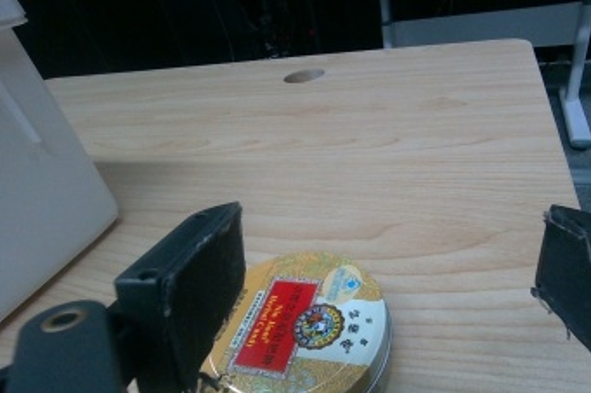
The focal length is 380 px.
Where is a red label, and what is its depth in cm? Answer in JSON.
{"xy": [267, 348], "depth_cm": 12.6}
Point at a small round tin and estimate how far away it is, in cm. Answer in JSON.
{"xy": [298, 359], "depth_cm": 12.1}
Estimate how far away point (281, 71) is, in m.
0.475
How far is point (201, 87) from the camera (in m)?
0.471
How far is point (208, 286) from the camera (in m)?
0.078
